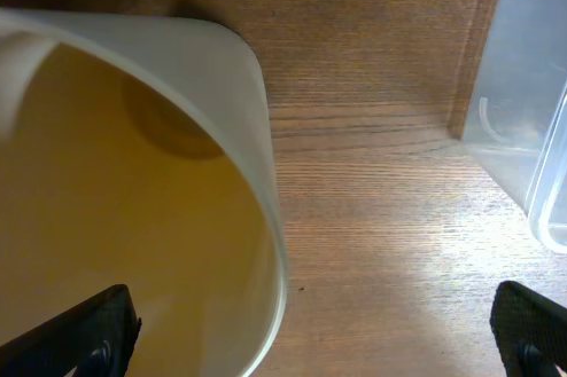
Along the direction of approach, how far does the container at pixel column 562, row 140 lie ahead of the tips? Report lengths in cm. -> 6 centimeters.
in the cam frame, jaws up or down toward the container at pixel column 562, row 140 -> Up.
Where is the container at pixel column 562, row 140 left-right relative to the gripper fingers, and how far? Report lengths in cm. -> Right: 10 centimeters.
